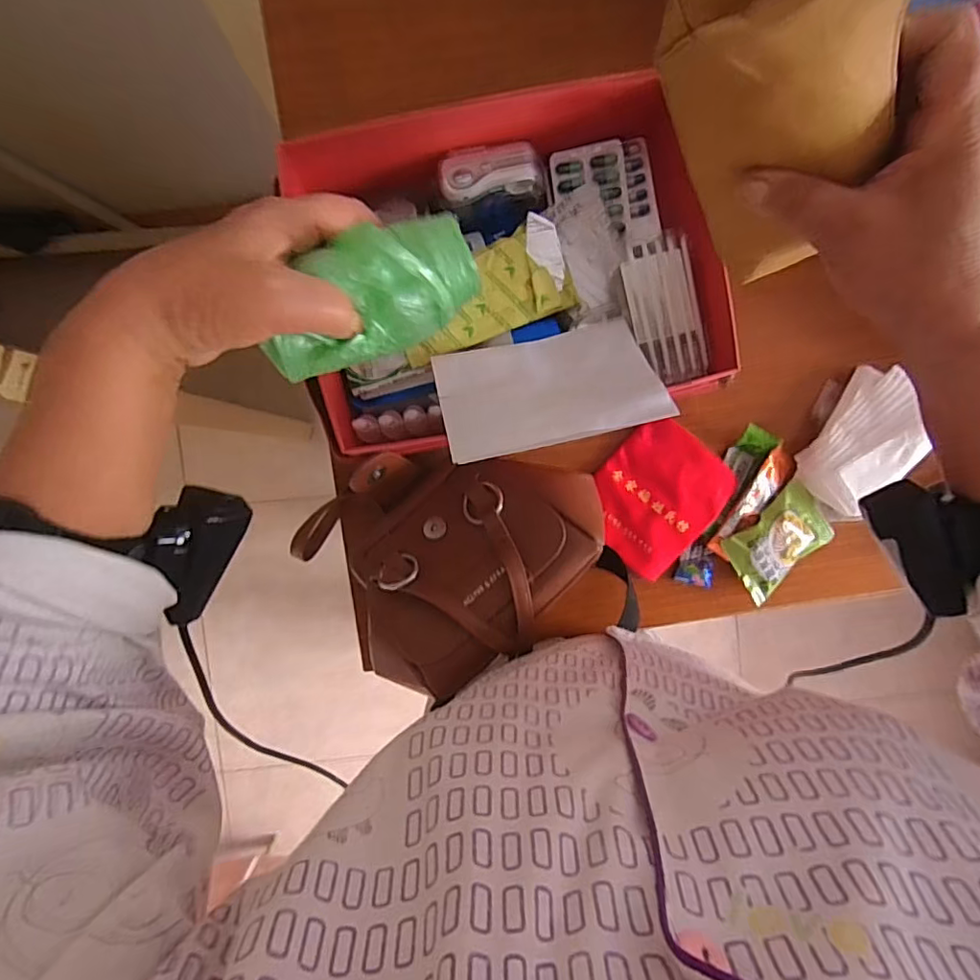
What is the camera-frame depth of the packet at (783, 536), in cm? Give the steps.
Edges: (736, 575), (819, 504)
True size across the line of sight: about 9.2 cm
Apparent size = sqrt((819 - 736)^2 + (575 - 504)^2) = 109 px
Focal length: about 570 px
Distance from the camera = focal length * true size / apparent size = 570 * 9.2 / 109 = 48.1 cm
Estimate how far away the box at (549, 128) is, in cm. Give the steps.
Edges: (316, 380), (729, 297)
True size across the line of sight: about 31.0 cm
Apparent size = sqrt((729 - 316)^2 + (380 - 297)^2) = 421 px
Distance from the camera = focal length * true size / apparent size = 570 * 31.0 / 421 = 42.0 cm
